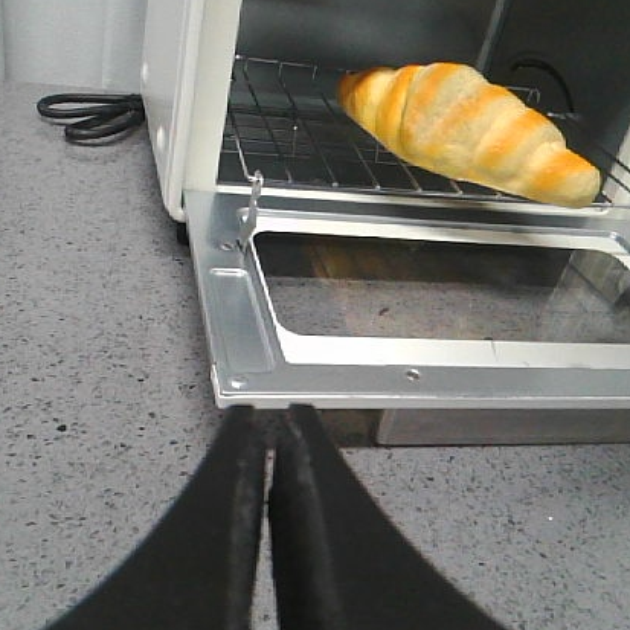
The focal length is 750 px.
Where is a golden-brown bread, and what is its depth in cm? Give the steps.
Pixel: (453, 124)
Opposite edges: (341, 82), (594, 167)
Size in pixels = √((594 − 341)² + (167 − 82)²) = 267 px
Physical size ≈ 14.8 cm
Distance from the camera = focal length × physical size / size in pixels = 750 × 14.8 / 267 = 41.6 cm
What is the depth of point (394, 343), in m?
0.325
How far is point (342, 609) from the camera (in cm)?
6.4
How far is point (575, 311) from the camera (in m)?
0.449
